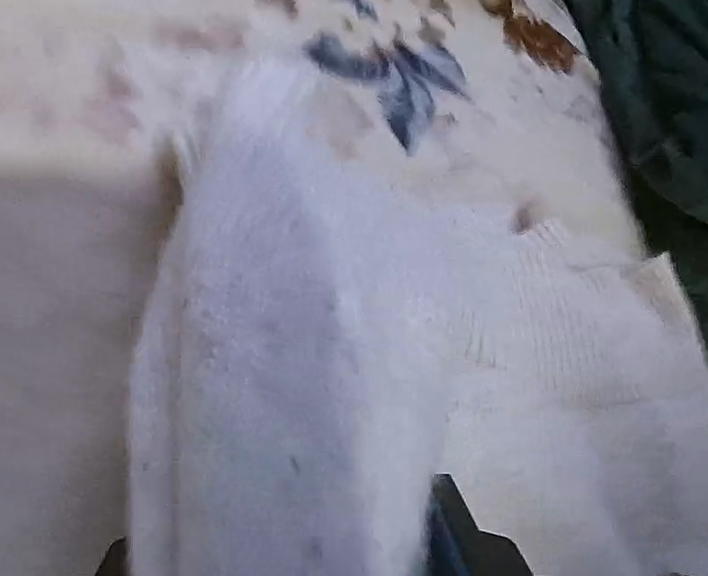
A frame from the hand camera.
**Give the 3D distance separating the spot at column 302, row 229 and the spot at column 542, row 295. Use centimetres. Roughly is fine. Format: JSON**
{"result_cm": 11}

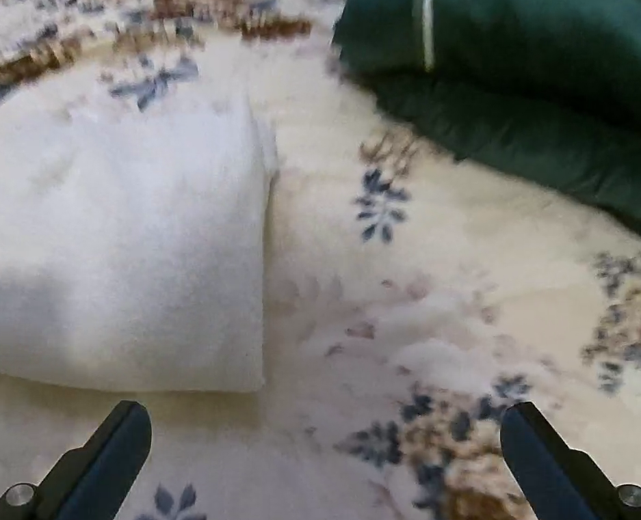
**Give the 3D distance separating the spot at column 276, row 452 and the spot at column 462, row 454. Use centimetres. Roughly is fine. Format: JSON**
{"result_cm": 11}

